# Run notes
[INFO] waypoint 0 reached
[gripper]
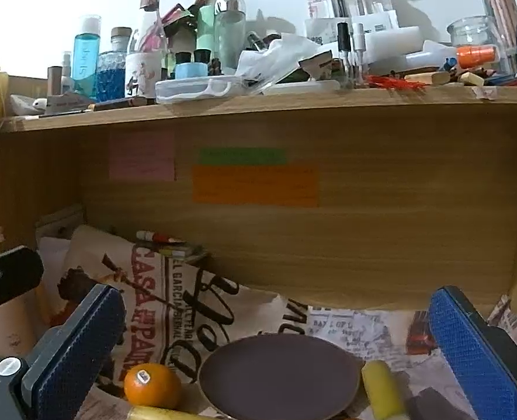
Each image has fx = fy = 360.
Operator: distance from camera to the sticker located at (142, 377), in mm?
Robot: 357 mm
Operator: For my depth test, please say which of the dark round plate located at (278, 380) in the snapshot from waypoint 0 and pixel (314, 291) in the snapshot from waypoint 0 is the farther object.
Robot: Pixel (314, 291) in the snapshot from waypoint 0
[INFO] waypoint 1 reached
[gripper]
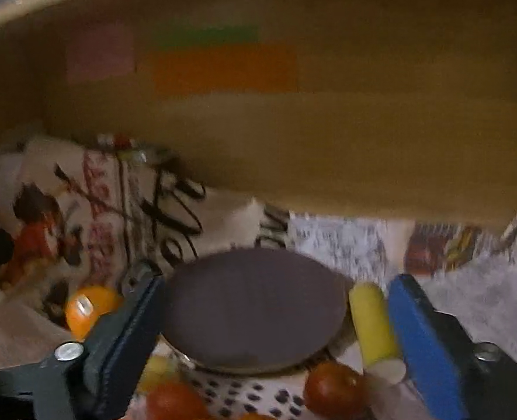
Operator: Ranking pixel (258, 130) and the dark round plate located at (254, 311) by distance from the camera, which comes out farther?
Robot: Pixel (258, 130)
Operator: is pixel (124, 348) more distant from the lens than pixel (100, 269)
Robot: Nope
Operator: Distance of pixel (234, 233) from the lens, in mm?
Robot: 477 mm
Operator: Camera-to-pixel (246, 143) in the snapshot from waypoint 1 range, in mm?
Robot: 482 mm
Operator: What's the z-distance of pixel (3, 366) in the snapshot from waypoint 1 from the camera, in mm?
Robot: 264 mm
